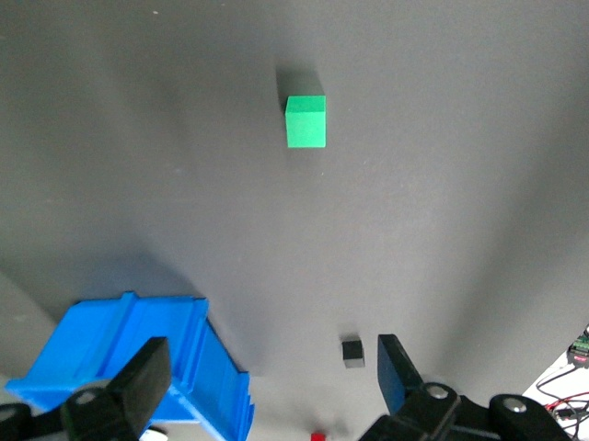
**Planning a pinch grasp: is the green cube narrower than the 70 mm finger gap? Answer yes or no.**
Yes

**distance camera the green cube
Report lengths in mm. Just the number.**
310

